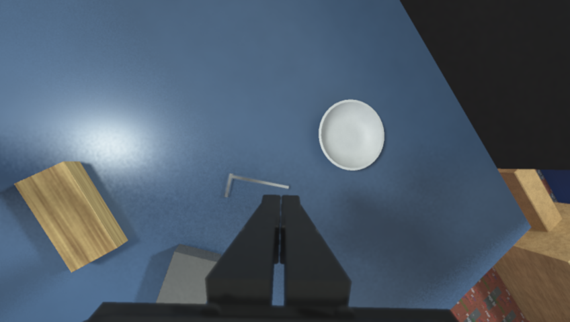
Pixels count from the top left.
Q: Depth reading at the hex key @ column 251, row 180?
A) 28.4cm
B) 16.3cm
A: A
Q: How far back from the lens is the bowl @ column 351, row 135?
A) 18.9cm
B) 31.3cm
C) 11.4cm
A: B
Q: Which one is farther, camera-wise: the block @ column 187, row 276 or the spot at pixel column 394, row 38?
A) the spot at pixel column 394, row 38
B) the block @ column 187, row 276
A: A
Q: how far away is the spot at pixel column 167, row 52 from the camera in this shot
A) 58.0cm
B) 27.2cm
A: B
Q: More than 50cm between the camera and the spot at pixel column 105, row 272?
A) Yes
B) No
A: B
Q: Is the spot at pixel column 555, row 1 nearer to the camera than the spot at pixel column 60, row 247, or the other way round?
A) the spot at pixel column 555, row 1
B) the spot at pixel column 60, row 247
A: B
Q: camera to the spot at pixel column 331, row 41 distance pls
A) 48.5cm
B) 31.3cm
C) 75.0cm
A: B
